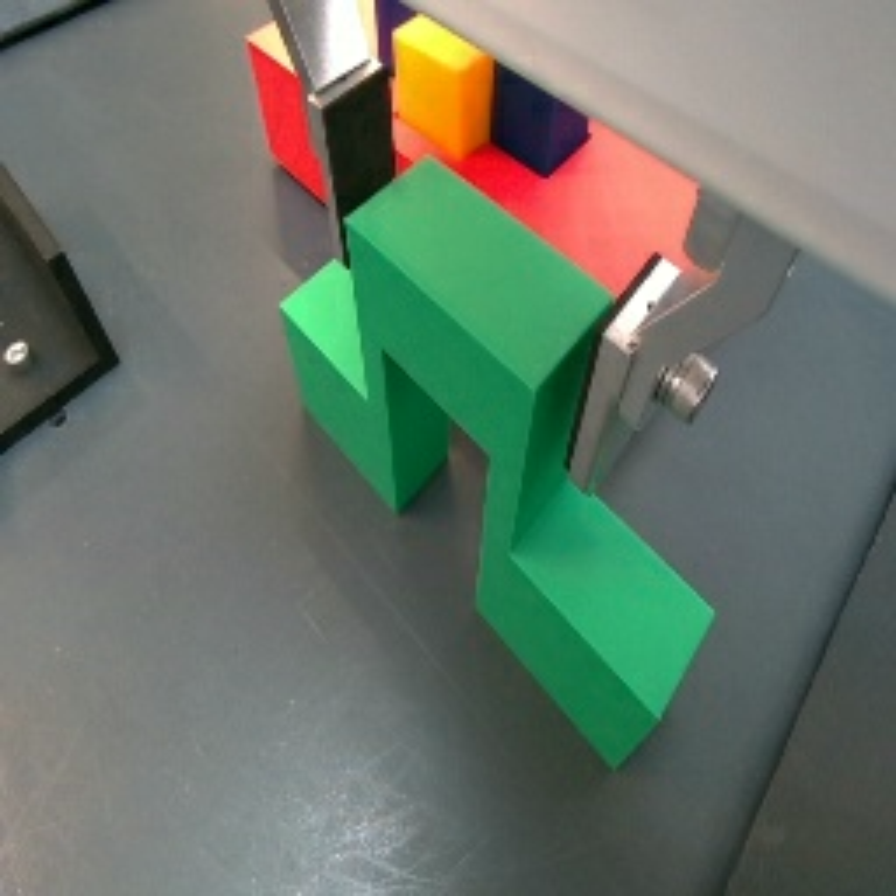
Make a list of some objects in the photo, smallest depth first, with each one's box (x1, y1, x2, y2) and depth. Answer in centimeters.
1. red block: [396, 119, 696, 294]; 20.9 cm
2. dark blue block: [494, 66, 588, 175]; 21.2 cm
3. yellow block: [396, 18, 494, 161]; 21.3 cm
4. black plastic part: [0, 164, 119, 452]; 25.9 cm
5. red block: [245, 24, 326, 203]; 27.4 cm

